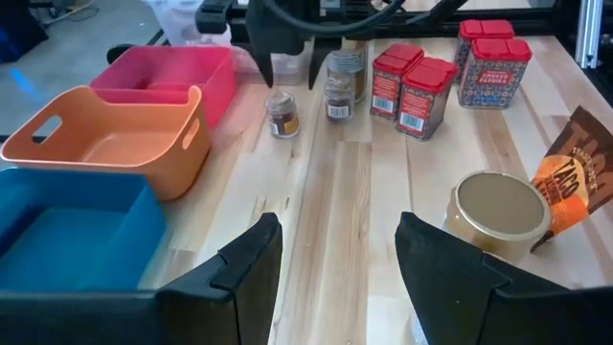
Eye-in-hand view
**The orange tray at (146, 139) — how far ahead of the fingertips along the approach axis (m)? Number only.**
0.346

**how much the gripper must go left-right, up-down and front-back for touching the red pack at (398, 57) (m)?**
0.105 right; 0.062 up; 0.332 forward

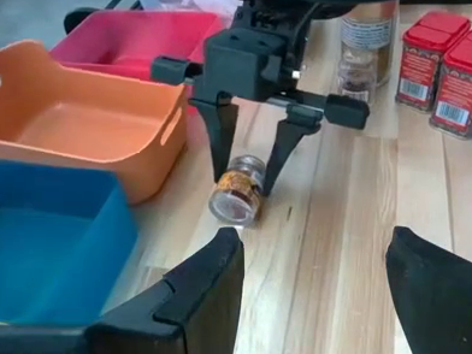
**The red pack at (441, 27) — how far ahead of the fingertips along the approach axis (m)? Number only.**
0.323

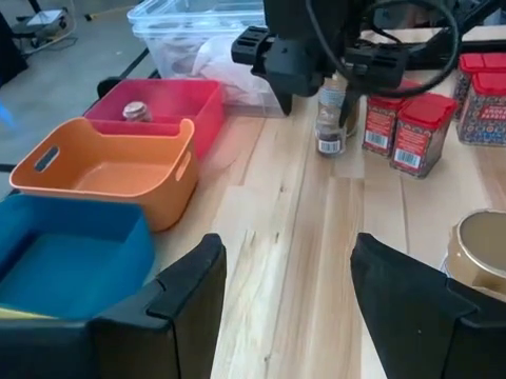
**The red pack at (425, 115) — how far ahead of the fingertips along the approach axis (m)? Number only.**
0.294

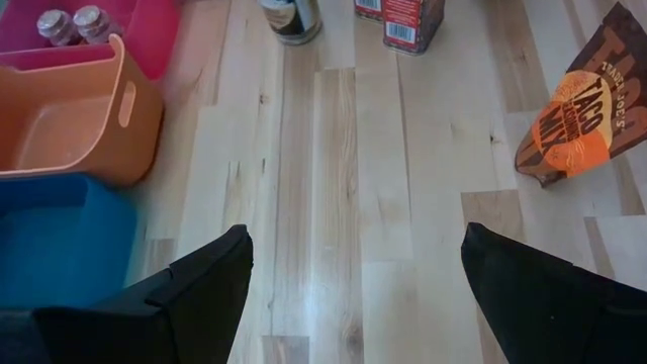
**The orange tray at (82, 109) — how far ahead of the fingertips along the approach axis (m)? Number only.**
0.304

